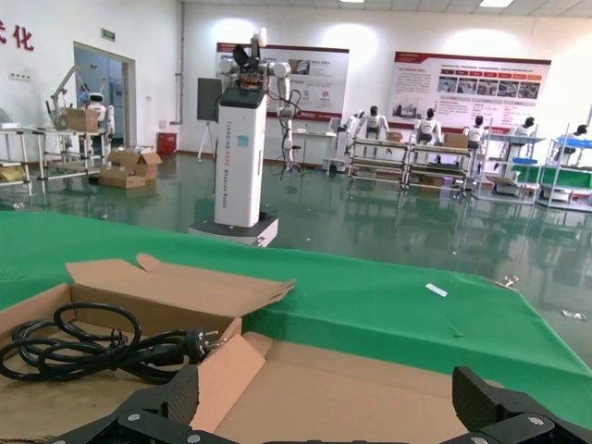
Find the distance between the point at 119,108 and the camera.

Maybe 611.6 centimeters.

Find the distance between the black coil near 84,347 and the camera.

Maybe 38.2 centimeters.

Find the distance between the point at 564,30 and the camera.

Maybe 559.1 centimeters.

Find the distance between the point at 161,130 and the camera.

Maybe 678.6 centimeters.

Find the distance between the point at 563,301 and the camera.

Maybe 250.4 centimeters.

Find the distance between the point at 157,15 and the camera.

Maybe 628.3 centimeters.

